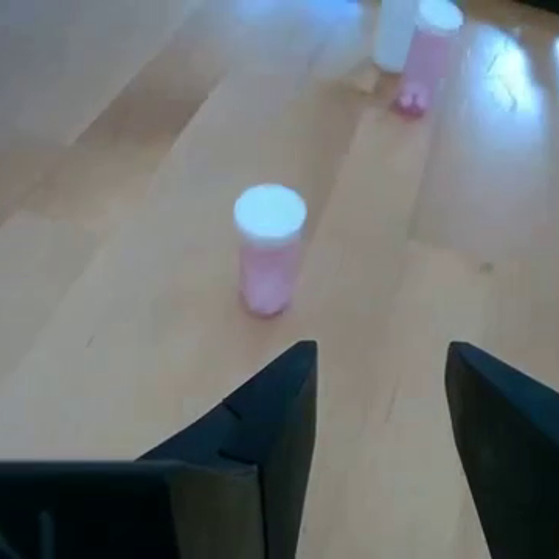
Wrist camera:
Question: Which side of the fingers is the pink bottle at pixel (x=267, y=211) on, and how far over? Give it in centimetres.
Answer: 4 left

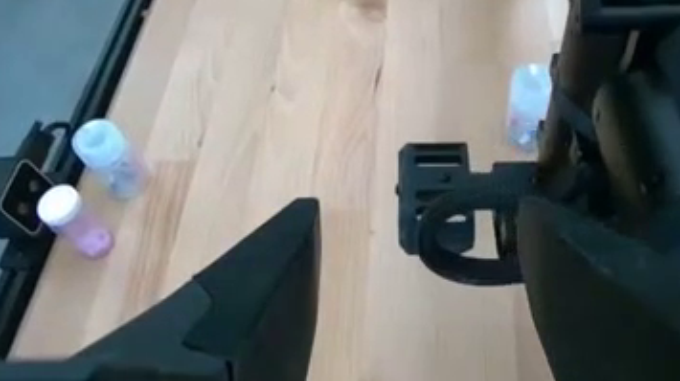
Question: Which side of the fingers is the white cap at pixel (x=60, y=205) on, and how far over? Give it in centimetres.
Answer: 22 left

